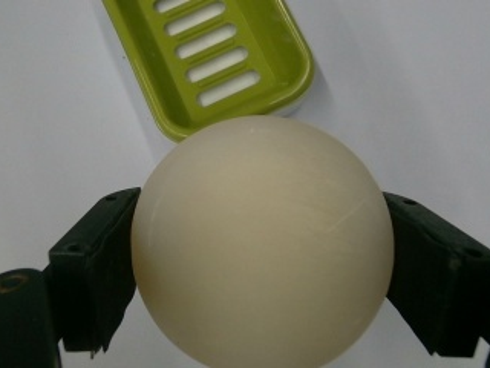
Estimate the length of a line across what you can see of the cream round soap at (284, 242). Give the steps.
True span ≈ 6.4 cm
Edge pixels: (132, 242), (392, 242)
Span in the image = 392 − 132 = 260 px
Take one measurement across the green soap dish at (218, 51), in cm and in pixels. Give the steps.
True span ≈ 9.3 cm
Edge pixels: (134, 72), (295, 27)
Span in the image = √((295 − 134)² + (72 − 27)²) = 167 px
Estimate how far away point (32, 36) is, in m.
0.233
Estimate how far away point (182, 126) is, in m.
0.190
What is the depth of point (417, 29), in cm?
21.8
